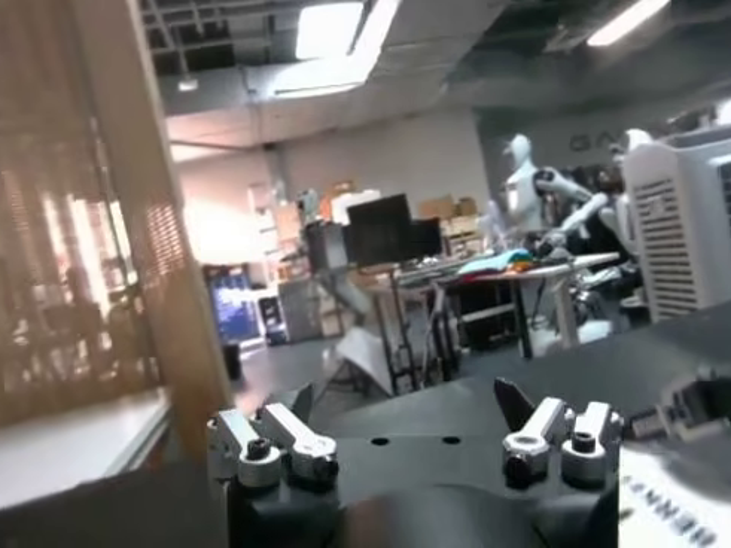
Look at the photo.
Query: Can you tell how far point (x=183, y=206) is from the camera?
Result: 1.03 metres
Query: How far is point (x=124, y=414) away from point (x=183, y=206)?
Result: 0.44 metres
Query: What distance separates point (x=712, y=180) from point (x=361, y=286)?
Result: 3.07 metres
